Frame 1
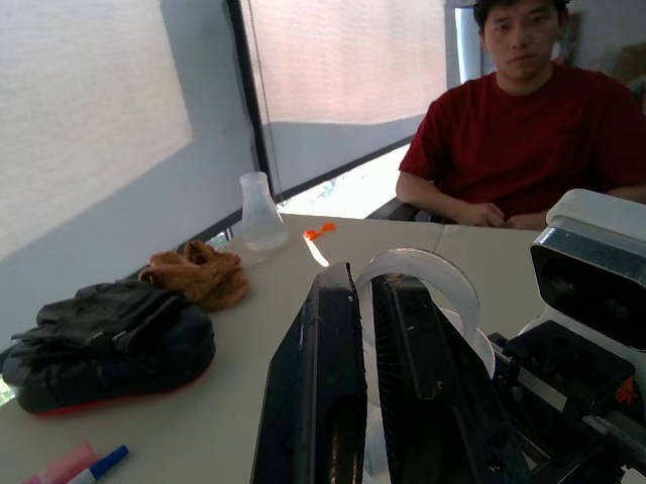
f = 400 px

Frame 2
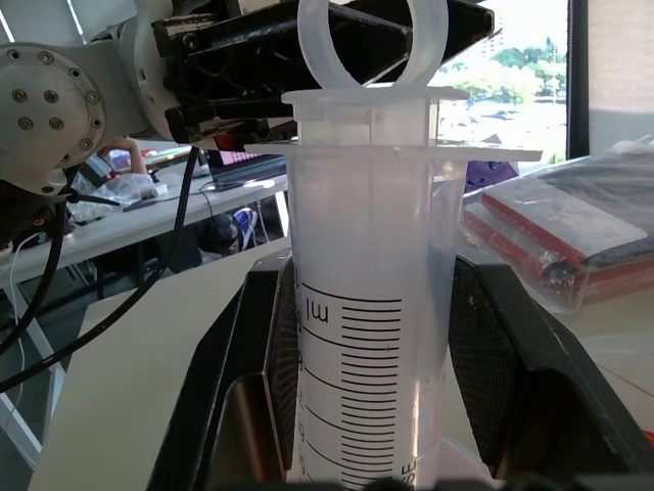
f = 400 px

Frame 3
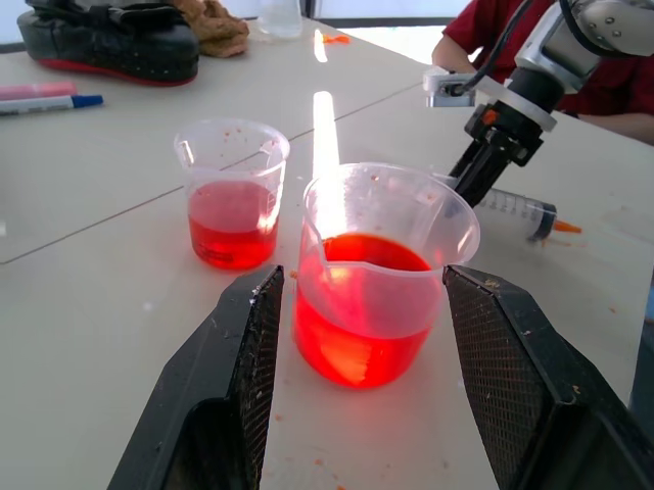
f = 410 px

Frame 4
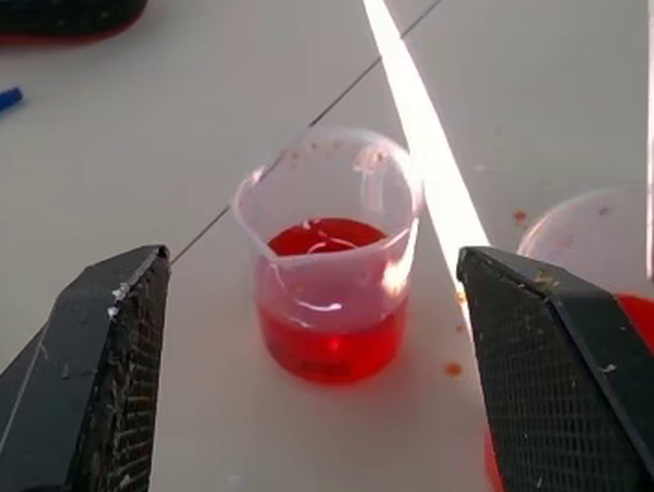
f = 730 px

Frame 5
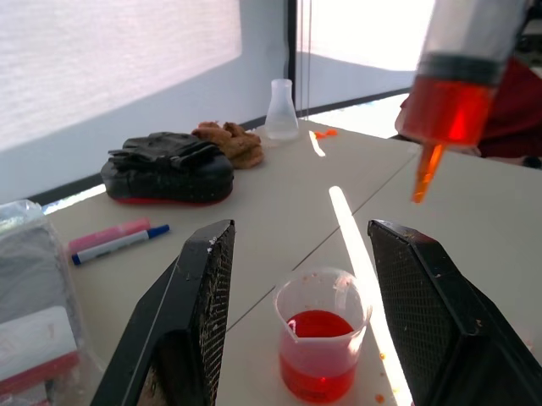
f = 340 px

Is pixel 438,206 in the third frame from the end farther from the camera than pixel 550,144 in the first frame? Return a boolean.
false
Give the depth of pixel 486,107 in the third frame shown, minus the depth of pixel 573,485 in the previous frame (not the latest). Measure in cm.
26.4 cm
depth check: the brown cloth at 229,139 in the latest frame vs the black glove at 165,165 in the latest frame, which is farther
the brown cloth
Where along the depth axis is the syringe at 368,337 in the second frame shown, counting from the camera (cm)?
8.0 cm
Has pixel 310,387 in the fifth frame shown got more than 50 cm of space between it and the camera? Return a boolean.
false
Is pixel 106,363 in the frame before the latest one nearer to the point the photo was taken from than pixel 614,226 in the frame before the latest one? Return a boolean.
true
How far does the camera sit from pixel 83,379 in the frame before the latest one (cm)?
6.5 cm
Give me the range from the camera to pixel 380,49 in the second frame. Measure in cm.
8.4 cm
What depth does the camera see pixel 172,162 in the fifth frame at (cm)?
50.3 cm
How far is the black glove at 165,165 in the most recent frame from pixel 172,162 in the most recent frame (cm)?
1.6 cm
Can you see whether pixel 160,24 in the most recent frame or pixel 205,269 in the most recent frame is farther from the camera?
pixel 160,24 in the most recent frame
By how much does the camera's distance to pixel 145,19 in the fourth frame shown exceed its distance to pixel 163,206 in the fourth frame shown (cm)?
14.6 cm
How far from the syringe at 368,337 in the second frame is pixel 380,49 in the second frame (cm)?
5.9 cm
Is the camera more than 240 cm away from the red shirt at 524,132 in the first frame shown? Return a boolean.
false
